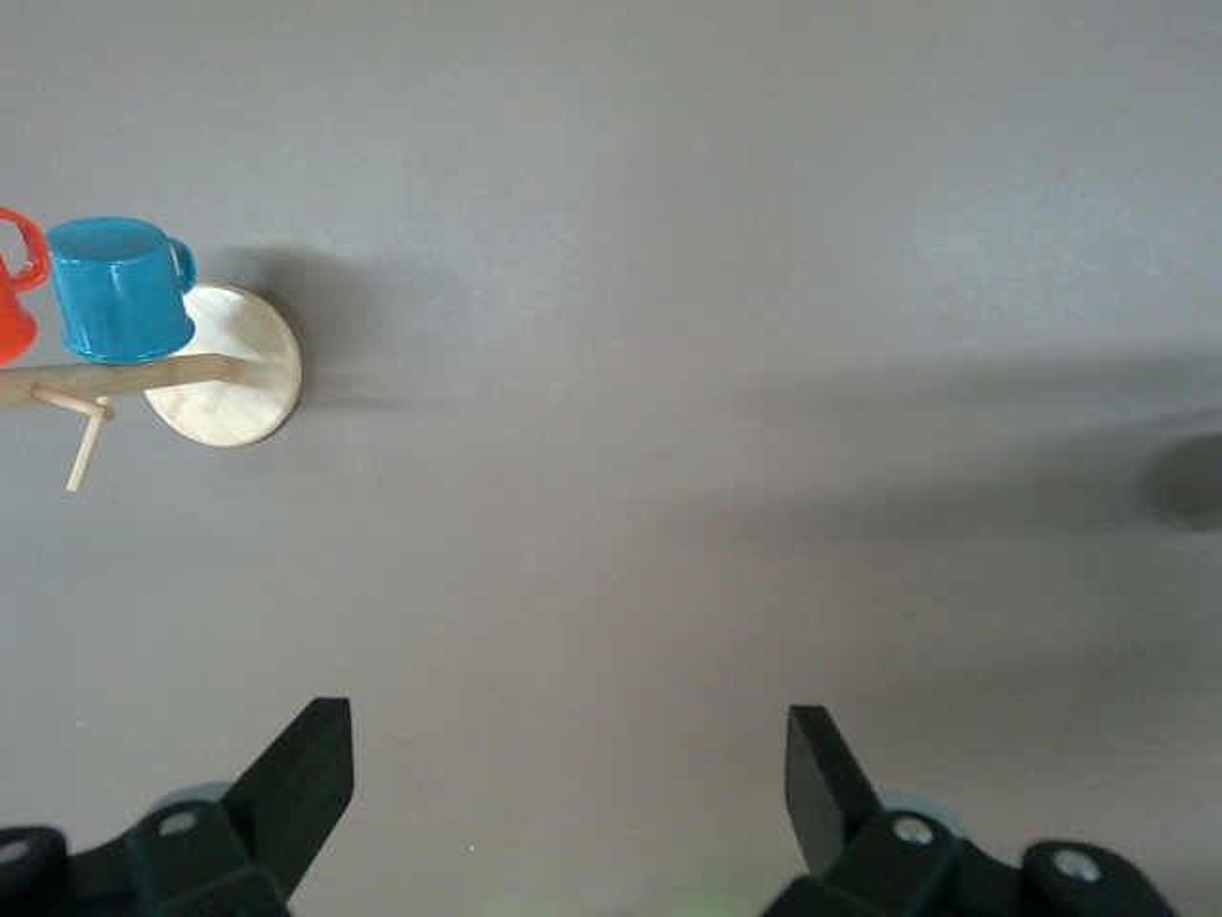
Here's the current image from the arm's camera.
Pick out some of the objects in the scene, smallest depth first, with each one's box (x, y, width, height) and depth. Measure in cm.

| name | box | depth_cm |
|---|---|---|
| red mug | [0, 206, 52, 159] | 36.4 |
| blue mug | [46, 216, 151, 149] | 43.7 |
| wooden mug rack | [0, 283, 302, 208] | 59.2 |

